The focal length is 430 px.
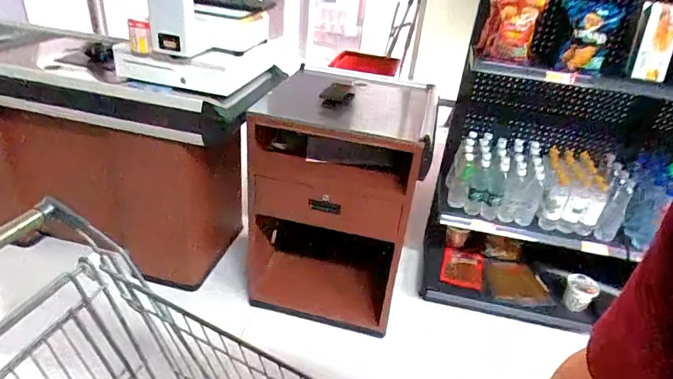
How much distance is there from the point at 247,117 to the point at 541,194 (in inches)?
42.15

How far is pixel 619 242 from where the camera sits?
1.55m

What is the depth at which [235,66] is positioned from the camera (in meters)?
1.22

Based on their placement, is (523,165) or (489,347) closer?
(523,165)

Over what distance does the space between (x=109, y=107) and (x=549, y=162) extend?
1476 mm

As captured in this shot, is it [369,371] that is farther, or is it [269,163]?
[369,371]

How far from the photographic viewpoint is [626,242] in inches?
60.88

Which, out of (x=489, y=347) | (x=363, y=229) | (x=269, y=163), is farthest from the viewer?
(x=489, y=347)

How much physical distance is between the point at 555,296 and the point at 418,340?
0.56 meters

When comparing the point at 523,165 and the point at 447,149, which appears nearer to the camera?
the point at 523,165

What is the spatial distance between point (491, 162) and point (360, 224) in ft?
1.73

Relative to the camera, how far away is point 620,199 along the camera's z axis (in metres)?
1.50

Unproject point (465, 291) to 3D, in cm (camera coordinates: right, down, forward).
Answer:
(52.8, 41.8, 176.7)

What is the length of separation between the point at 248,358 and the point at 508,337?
1.38 meters

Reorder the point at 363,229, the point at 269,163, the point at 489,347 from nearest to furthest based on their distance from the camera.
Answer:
the point at 269,163 → the point at 363,229 → the point at 489,347

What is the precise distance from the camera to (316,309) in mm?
1685

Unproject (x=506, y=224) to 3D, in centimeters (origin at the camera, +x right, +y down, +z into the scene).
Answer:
(62.6, 12.7, 159.0)

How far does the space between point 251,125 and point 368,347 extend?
0.98 metres

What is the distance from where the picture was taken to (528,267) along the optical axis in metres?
1.76

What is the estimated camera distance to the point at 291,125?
3.980 feet

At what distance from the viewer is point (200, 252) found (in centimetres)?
176.1

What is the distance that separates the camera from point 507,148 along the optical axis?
1626 mm

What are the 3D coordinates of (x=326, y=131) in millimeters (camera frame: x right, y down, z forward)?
(-27, -163, 1215)
